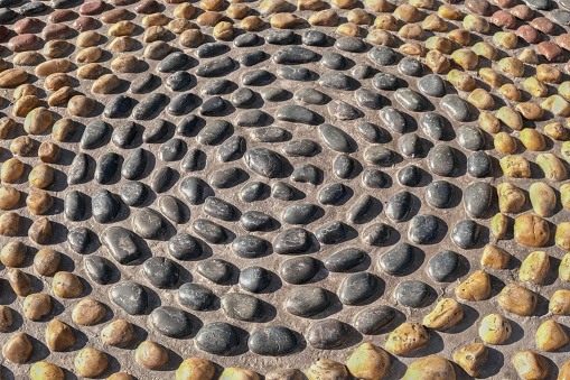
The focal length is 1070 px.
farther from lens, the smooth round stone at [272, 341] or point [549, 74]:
Point [549, 74]
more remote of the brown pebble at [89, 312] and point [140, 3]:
Point [140, 3]
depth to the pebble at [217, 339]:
1150 mm
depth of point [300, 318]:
1172 mm
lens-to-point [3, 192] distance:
1281 mm
